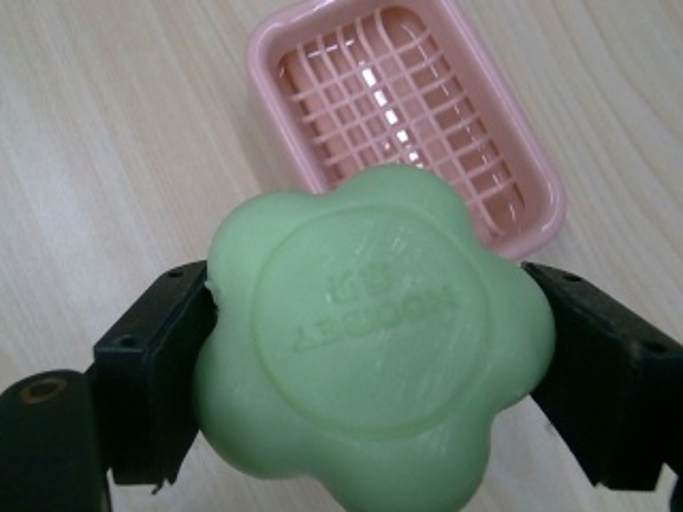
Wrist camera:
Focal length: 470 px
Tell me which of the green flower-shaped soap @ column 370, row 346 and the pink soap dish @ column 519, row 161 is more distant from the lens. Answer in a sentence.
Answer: The pink soap dish sits farther back.
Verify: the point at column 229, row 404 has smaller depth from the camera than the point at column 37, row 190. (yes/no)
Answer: yes
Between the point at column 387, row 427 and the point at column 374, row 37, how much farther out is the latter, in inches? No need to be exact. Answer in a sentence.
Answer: The gap is 5 inches.
